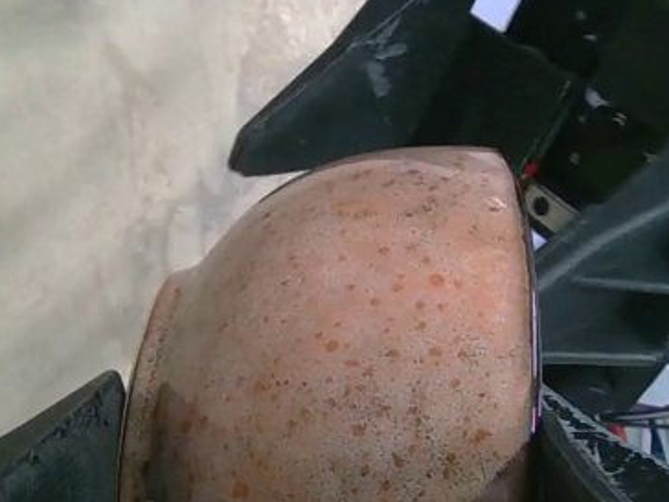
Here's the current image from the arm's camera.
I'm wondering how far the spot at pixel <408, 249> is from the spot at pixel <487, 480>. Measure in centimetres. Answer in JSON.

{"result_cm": 3.7}

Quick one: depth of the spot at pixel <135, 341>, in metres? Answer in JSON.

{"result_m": 0.301}

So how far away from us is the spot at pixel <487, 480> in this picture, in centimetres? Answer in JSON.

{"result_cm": 10.5}

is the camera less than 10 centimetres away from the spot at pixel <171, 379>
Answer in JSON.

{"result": false}

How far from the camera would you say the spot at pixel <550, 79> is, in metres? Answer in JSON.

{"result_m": 0.225}

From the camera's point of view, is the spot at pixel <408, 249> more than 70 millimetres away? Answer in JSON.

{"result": true}

